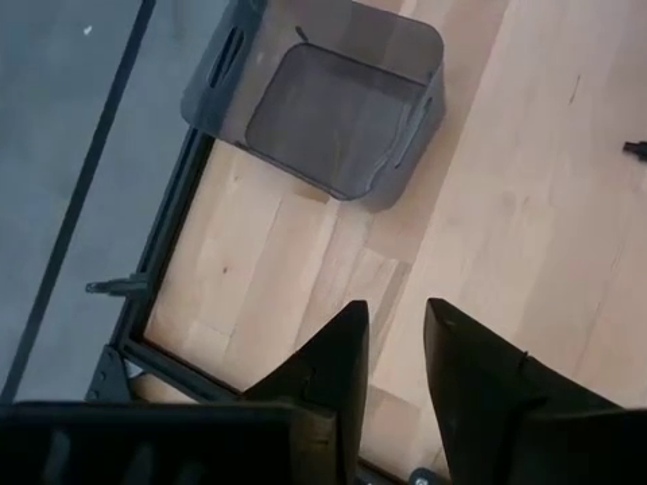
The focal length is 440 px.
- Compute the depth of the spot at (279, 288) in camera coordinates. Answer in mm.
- 405 mm.
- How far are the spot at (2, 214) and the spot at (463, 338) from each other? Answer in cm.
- 226.5 cm.
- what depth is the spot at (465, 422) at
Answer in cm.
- 7.3 cm.
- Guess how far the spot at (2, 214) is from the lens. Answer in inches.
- 74.5 in.
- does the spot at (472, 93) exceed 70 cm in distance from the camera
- No.
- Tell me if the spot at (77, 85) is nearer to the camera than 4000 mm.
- Yes.
